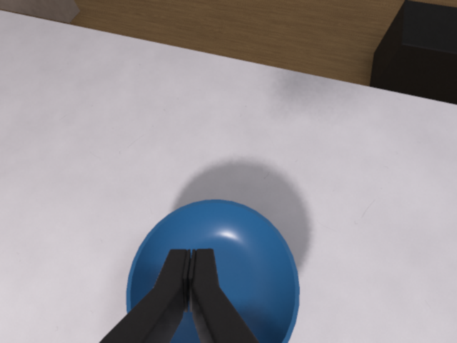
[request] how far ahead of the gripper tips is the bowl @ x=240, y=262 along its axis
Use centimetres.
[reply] 8.4 centimetres along the approach axis.
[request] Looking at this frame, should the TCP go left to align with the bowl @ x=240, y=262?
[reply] No
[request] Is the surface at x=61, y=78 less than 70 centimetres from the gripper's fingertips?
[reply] Yes
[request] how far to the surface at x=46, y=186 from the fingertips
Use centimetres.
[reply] About 22.0 centimetres from the surface at x=46, y=186.
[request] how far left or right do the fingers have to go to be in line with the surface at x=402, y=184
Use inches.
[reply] From here, 7.3 inches to the right.
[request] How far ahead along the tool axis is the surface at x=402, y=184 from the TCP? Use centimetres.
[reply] That'd be 12.0 centimetres.
